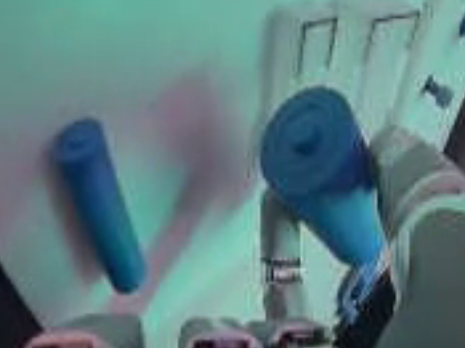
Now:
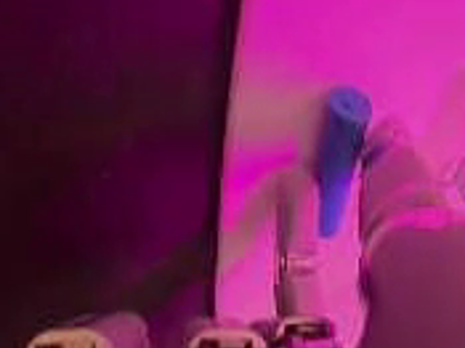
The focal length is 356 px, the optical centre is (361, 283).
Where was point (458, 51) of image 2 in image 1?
[248, 3]
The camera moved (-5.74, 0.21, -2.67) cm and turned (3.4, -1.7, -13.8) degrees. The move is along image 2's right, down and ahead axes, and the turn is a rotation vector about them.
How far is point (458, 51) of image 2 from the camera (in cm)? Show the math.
Same point in image 1: (248, 3)
Lens distortion: too large to triangulate
Depth: about 13.5 cm
